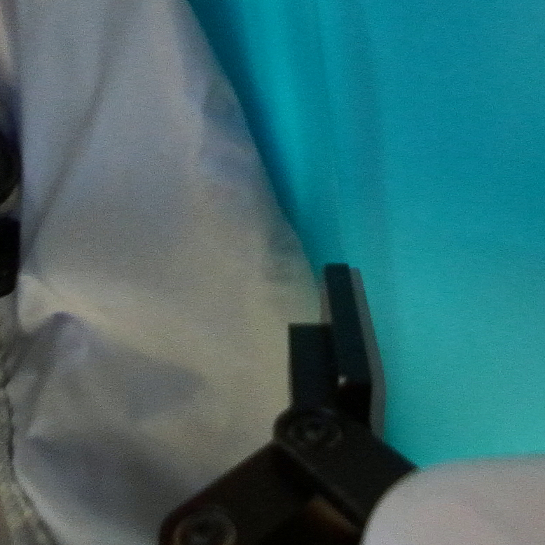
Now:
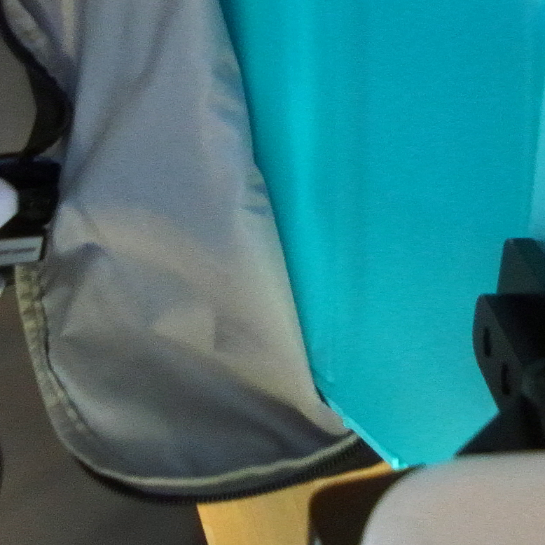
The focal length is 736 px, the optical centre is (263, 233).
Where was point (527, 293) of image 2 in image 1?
on the gripper
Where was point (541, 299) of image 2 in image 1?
on the gripper
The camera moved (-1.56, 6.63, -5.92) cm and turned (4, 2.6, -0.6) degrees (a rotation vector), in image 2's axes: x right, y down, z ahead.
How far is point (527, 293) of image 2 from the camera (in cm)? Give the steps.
Same point in image 1: it moves with the camera, so can't triangulate
Depth ≈ 14.3 cm
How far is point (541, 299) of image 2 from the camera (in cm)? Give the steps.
Same point in image 1: it moves with the camera, so can't triangulate
Depth ≈ 13.6 cm
